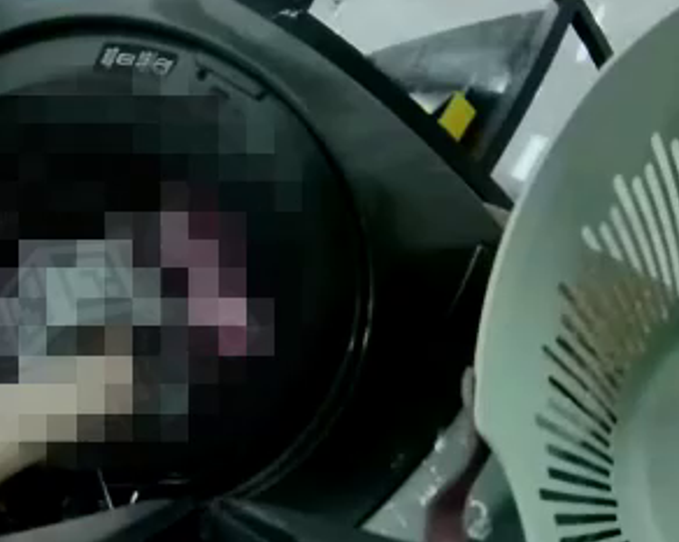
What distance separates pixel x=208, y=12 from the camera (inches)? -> Approx. 9.0 inches.
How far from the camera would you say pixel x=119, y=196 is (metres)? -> Approx. 0.231 metres.
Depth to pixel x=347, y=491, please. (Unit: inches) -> Approx. 16.8 inches.
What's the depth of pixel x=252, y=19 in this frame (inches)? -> Approx. 9.8 inches.
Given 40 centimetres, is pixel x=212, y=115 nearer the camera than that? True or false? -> True.
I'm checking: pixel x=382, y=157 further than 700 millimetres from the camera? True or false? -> False.
